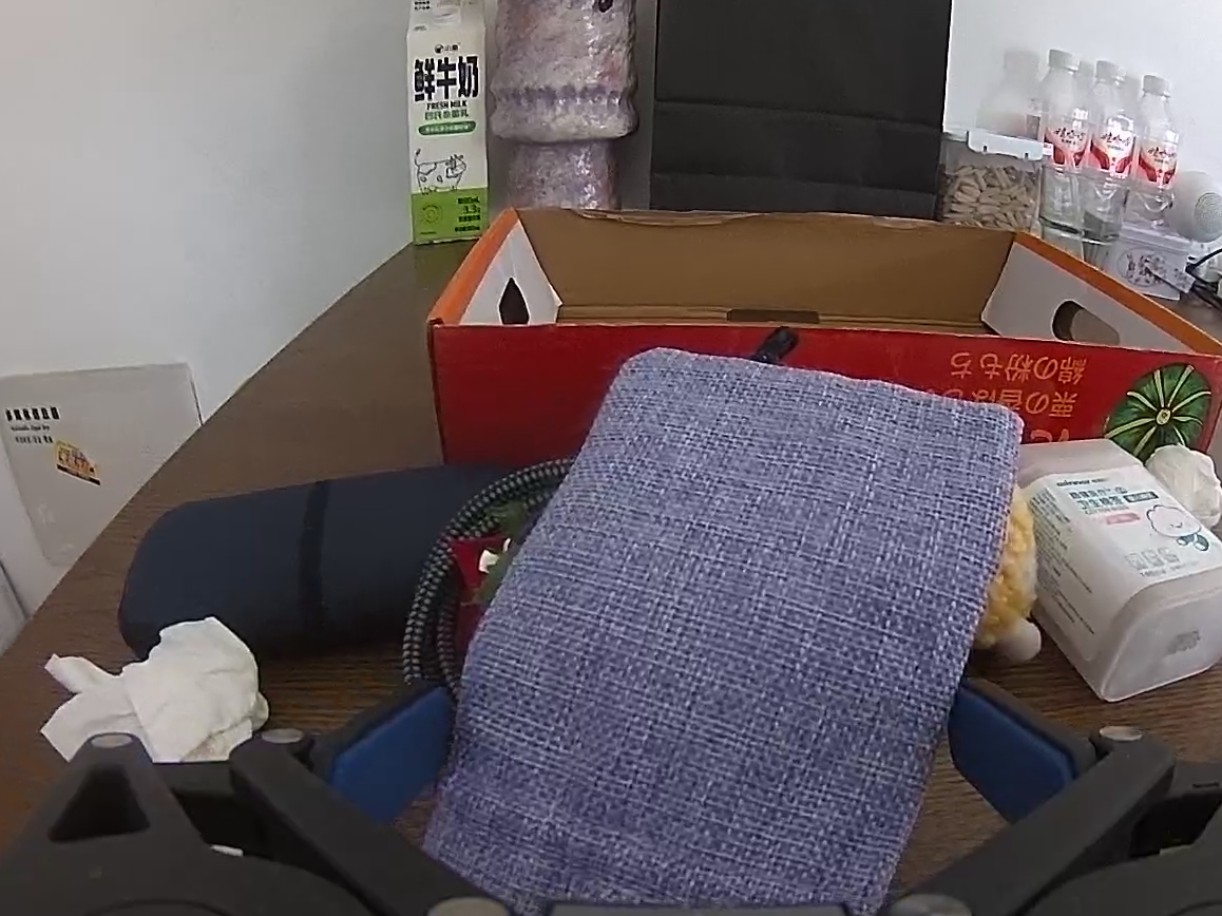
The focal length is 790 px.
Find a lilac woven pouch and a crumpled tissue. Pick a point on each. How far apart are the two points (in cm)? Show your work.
Lilac woven pouch: at (739, 621), depth ≈ 14.7 cm
Crumpled tissue: at (171, 689), depth ≈ 16.2 cm
Difference across the image ≈ 14.3 cm
Depth difference = 16.2 - 14.7 = 1.5 cm
Straight-line distance = √(difference across the image² + depth difference²) = √(14.3² + 1.5²) = 14.4 cm
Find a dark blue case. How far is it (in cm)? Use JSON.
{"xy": [307, 557], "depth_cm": 21.0}
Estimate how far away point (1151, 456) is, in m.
0.297
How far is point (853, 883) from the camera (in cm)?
12.5
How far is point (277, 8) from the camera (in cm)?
63.1
